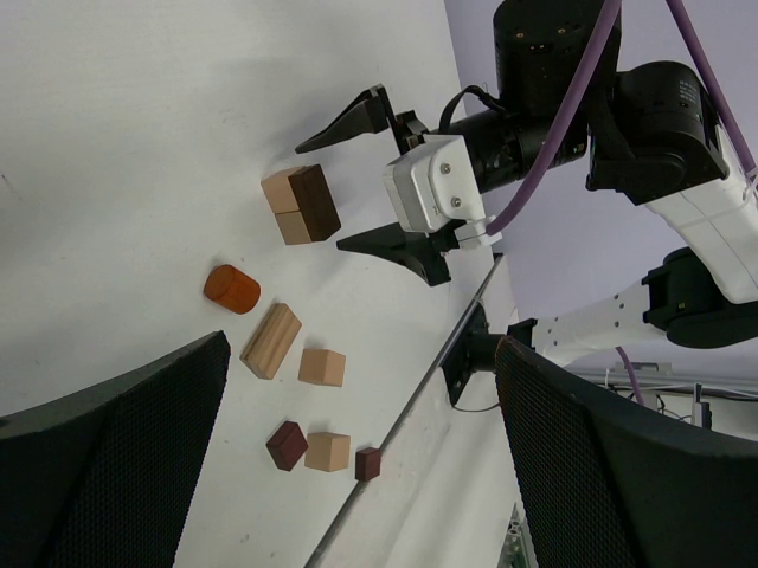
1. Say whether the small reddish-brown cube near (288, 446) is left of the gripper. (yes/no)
yes
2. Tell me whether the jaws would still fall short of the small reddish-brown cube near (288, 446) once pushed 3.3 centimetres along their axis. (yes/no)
yes
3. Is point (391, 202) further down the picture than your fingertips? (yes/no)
no
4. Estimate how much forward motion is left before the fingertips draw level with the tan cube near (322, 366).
13.0 centimetres
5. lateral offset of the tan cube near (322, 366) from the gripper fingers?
4.5 centimetres to the left
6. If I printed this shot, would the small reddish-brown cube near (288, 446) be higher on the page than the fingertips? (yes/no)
no
